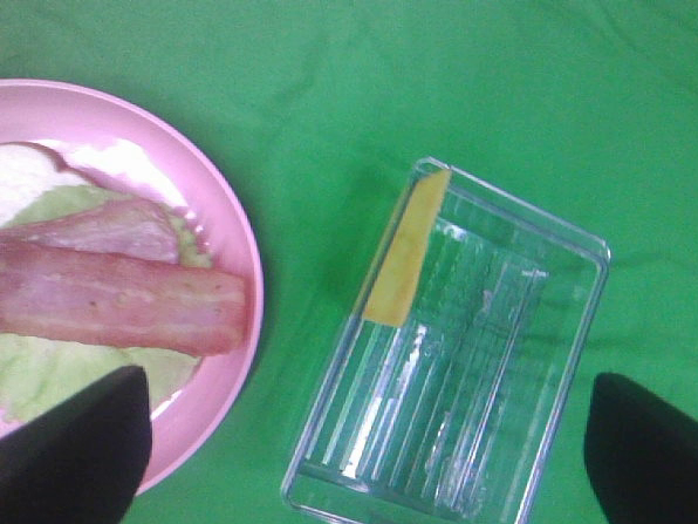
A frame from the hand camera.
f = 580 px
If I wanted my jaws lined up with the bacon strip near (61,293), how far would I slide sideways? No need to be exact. 14 cm to the left
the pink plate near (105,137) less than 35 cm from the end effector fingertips Yep
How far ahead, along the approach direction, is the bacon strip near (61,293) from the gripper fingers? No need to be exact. 15 cm
